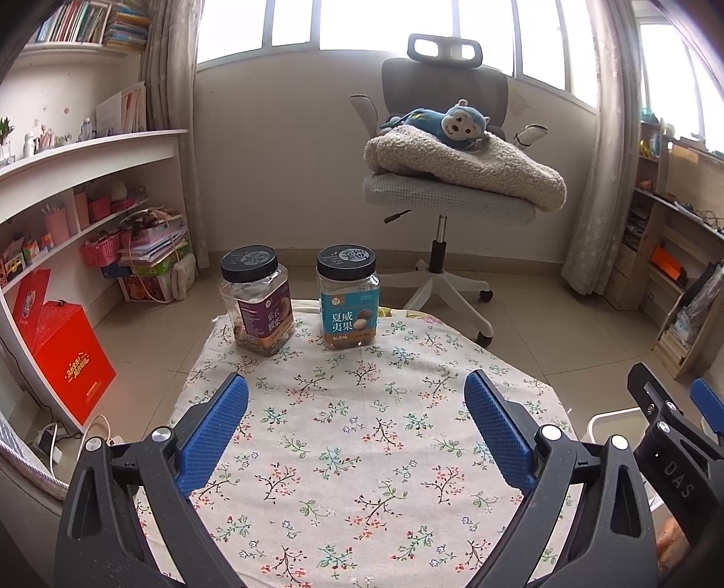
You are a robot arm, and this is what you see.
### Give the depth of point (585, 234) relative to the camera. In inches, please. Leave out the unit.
41.1

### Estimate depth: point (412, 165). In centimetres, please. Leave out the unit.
61.6

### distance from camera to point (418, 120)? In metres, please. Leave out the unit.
0.664

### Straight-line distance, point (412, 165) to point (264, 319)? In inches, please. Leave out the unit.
19.5

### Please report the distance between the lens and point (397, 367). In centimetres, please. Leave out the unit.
44.5

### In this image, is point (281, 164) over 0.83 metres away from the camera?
yes

